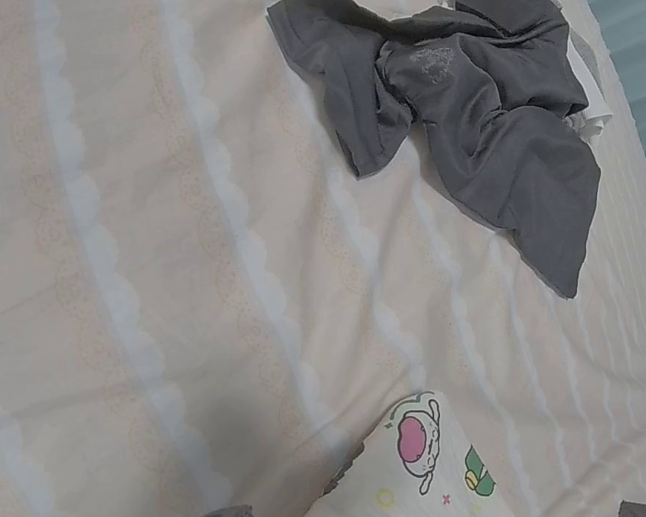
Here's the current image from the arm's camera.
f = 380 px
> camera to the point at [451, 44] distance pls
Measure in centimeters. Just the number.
26.7
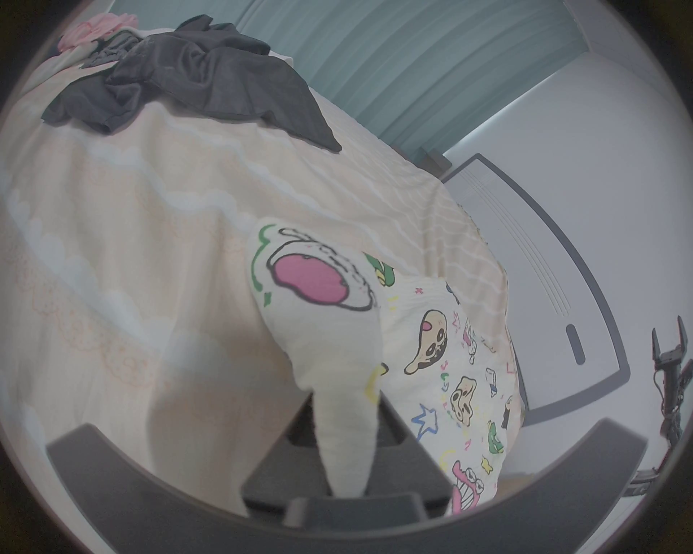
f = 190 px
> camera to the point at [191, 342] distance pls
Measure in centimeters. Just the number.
6.3
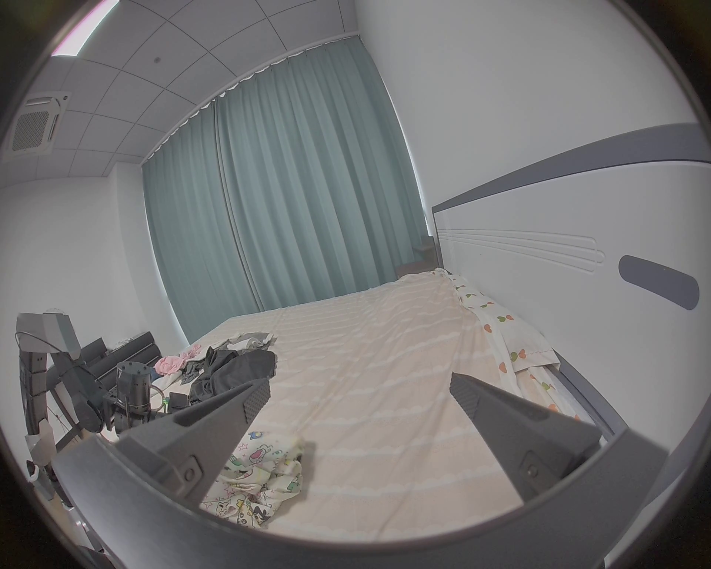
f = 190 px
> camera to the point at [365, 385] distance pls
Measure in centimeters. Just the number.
45.4
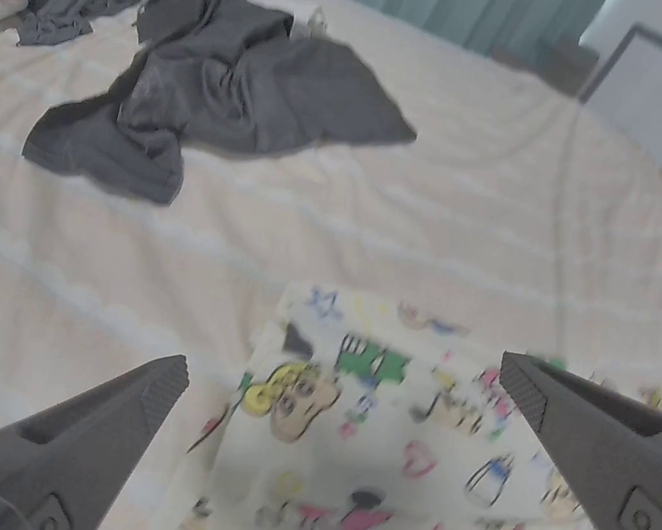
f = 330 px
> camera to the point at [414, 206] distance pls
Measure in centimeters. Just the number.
33.6
